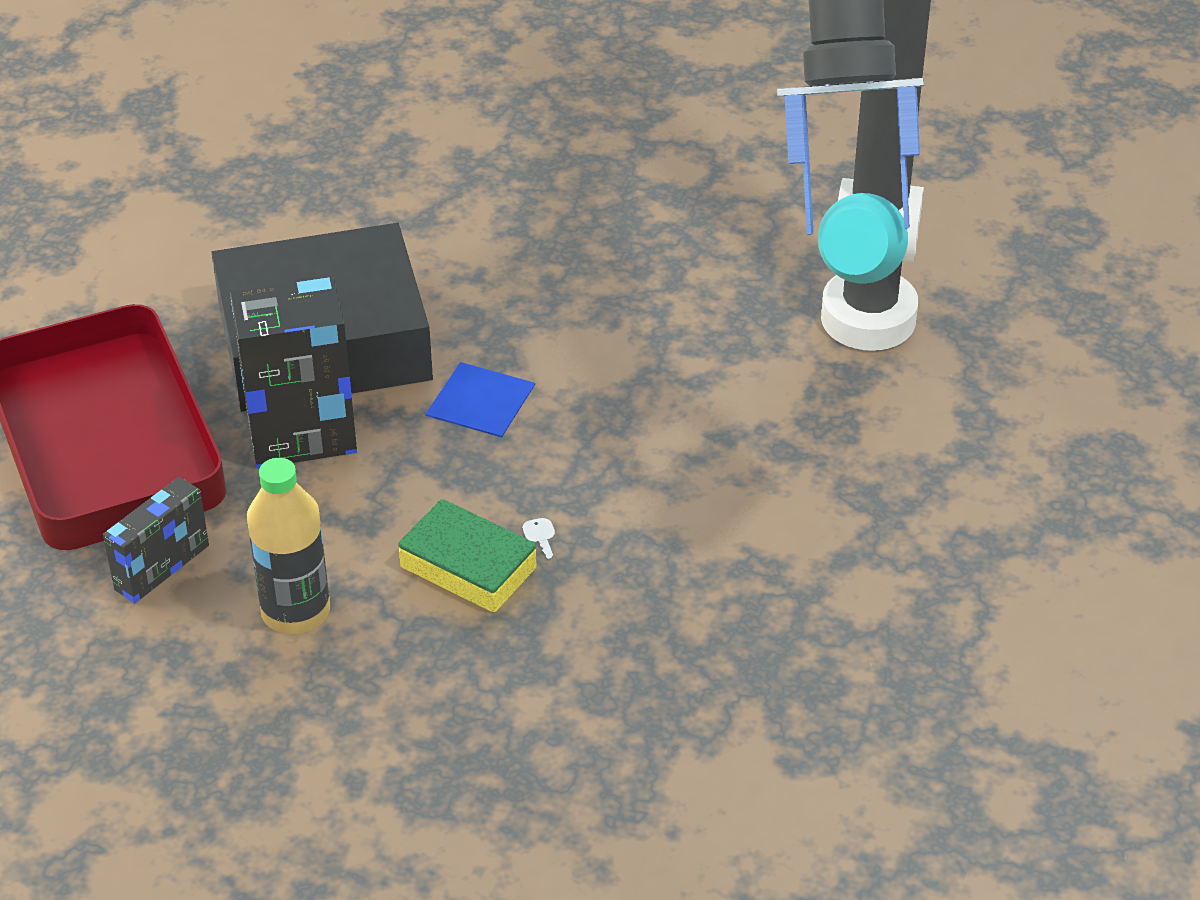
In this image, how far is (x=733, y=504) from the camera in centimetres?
223.6

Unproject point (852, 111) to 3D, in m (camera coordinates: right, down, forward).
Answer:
(0.276, -0.370, 2.667)

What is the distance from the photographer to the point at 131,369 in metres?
2.365

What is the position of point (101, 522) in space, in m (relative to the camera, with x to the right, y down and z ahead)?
(-0.448, 0.065, 2.188)

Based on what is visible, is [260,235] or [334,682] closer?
[334,682]

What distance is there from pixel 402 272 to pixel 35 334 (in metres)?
0.359

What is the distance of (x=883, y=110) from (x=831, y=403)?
294 mm

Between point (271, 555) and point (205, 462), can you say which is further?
point (205, 462)

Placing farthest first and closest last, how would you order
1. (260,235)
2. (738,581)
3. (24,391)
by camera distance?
(260,235) → (24,391) → (738,581)

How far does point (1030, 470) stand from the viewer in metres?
2.267

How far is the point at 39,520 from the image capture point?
2.186 metres

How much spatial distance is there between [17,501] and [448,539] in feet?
1.346

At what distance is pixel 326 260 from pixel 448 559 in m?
0.389

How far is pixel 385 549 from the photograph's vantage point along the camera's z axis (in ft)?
7.205

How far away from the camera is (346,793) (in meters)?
1.999

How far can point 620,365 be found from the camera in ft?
7.782

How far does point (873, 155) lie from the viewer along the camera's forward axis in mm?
2244
